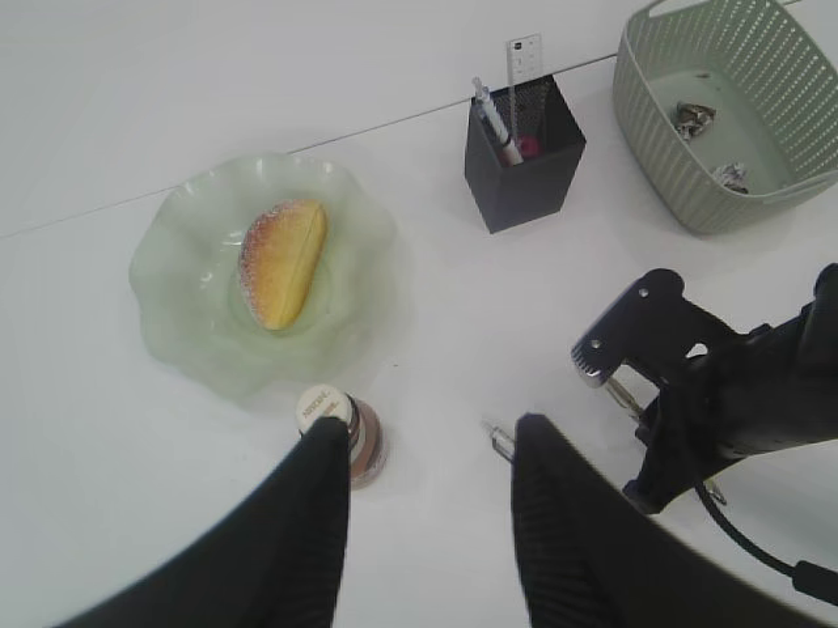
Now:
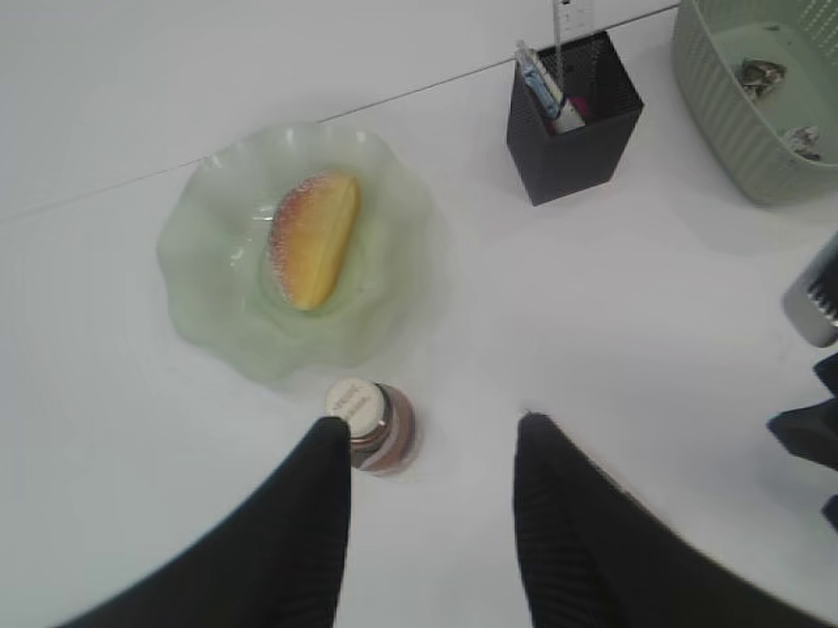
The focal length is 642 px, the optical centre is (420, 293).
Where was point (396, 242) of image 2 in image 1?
[361, 266]
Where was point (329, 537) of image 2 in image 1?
on the gripper
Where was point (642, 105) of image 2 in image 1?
[584, 141]
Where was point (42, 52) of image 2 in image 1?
[16, 84]
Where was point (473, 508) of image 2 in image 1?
[435, 518]
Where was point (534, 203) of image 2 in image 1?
[491, 231]
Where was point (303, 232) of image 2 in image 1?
[273, 255]
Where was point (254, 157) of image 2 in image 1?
[226, 185]
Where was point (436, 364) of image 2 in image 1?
[400, 381]
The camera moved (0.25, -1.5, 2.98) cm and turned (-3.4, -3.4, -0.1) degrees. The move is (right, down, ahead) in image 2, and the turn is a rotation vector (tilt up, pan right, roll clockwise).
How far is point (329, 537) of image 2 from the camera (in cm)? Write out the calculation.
In image 1: it moves with the camera, so can't triangulate
Depth by eye ~ 9.9 cm
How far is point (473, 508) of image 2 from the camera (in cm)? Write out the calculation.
In image 1: (435, 518)
Lens distortion: small
Without the rotation = (435, 518) rotated by (3.4, 3.4, 0.1) degrees = (472, 477)
Disparity in y = 477 - 508 = -31 px
Pixels from centre = 477 - 293 = 184 px
Depth = (focal length * move down - pixels from centre * move ahead) / disparity = (642 * (-1.5) - 184 * 2.98) / (-31) = (-963 - 548.32) / (-31) = -1511.32 / (-31) = 48.8 cm
